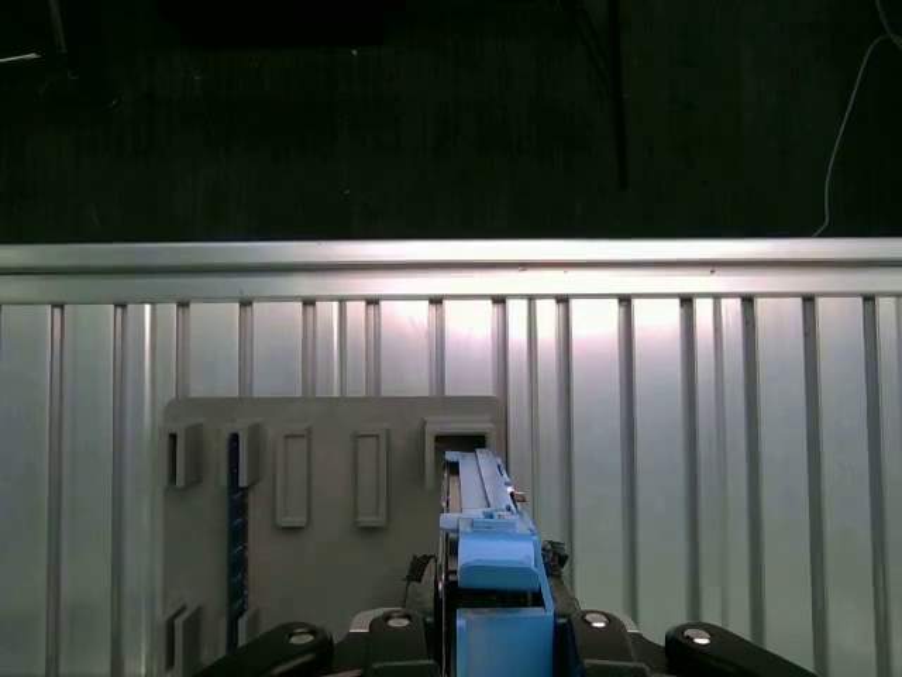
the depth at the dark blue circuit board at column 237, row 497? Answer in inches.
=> 12.5
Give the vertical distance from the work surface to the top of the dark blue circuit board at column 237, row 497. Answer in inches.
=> 1.1
